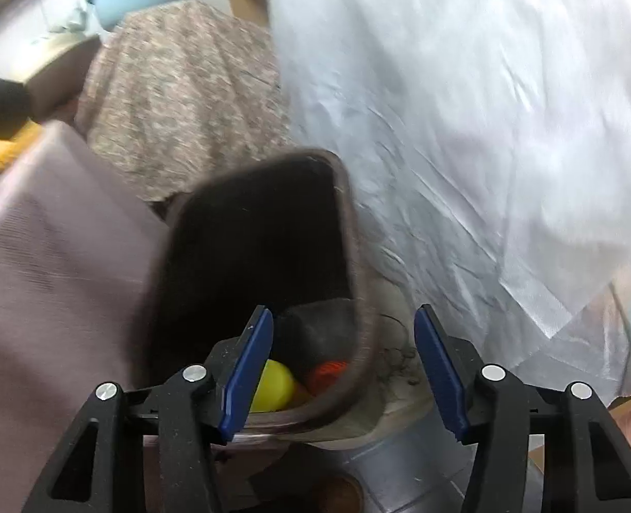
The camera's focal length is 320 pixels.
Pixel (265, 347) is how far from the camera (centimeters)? I'd estimate 10.7 cm.
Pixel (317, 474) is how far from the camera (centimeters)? I'd estimate 59.1 cm.
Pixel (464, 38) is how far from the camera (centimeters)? I'd estimate 15.4 cm.
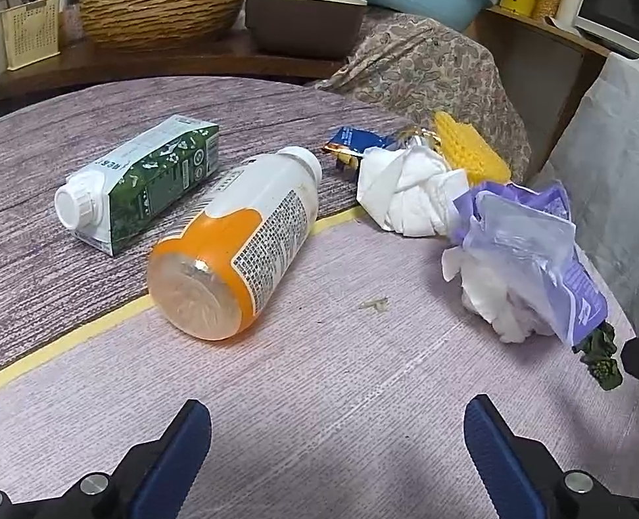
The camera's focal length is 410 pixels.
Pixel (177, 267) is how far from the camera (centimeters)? I'd estimate 16.5 cm.
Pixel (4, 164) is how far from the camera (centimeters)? I'd estimate 30.6 cm.
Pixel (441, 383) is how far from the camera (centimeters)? I'd estimate 19.7 cm.
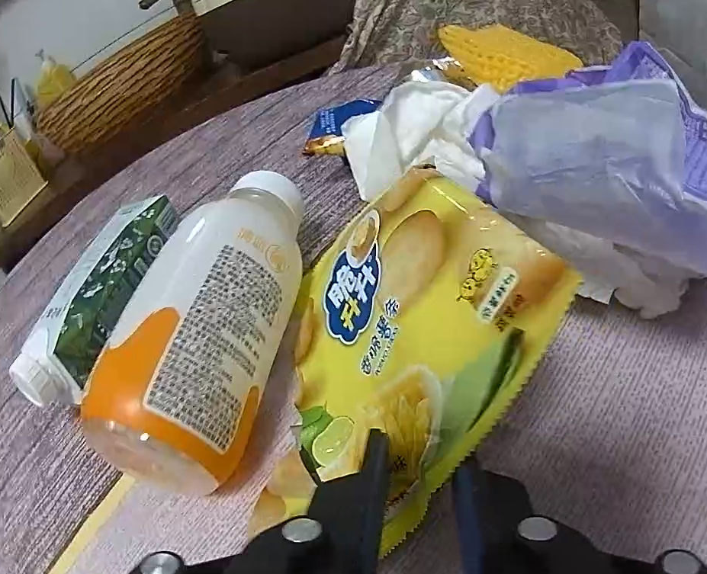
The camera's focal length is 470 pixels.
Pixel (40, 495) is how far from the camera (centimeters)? I'd estimate 18.8 cm.
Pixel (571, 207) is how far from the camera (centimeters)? I'd estimate 10.6 cm.
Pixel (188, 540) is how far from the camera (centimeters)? I'd estimate 14.5 cm.
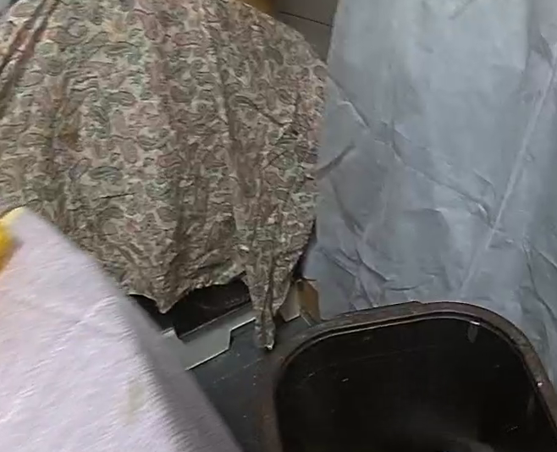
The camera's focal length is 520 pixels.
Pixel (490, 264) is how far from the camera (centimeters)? I'd estimate 47.1 cm.
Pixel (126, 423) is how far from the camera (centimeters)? I'd estimate 16.0 cm.
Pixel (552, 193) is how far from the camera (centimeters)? I'd estimate 38.2 cm.
